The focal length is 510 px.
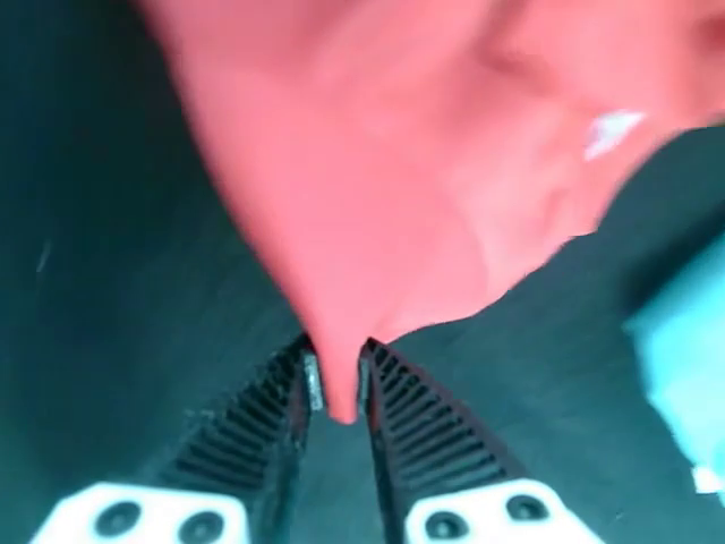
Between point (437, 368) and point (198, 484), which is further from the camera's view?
point (437, 368)

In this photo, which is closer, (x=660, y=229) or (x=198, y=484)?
(x=198, y=484)

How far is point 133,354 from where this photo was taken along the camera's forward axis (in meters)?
0.245

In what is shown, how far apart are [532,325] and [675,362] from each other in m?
0.063

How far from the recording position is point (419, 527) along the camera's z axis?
74mm

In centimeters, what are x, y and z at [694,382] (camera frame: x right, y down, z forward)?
(15.2, 5.3, 23.2)

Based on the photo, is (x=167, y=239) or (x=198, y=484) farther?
(x=167, y=239)

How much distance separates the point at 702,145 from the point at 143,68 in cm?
25.9

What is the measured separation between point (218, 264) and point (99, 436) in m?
0.105

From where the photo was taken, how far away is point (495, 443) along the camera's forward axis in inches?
3.59

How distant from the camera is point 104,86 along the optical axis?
0.213 metres

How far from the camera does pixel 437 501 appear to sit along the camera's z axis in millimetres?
77

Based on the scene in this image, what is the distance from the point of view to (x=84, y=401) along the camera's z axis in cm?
24.8

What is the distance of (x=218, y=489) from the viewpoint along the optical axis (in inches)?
3.26

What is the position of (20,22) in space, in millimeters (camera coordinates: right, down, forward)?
(-133, -96, 204)

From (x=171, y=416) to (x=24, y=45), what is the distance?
175 mm

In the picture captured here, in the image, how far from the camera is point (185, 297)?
241 mm

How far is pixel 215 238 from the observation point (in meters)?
0.235

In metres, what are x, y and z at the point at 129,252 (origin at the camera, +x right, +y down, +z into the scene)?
(-0.102, -0.005, 0.233)

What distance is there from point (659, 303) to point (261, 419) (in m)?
0.212
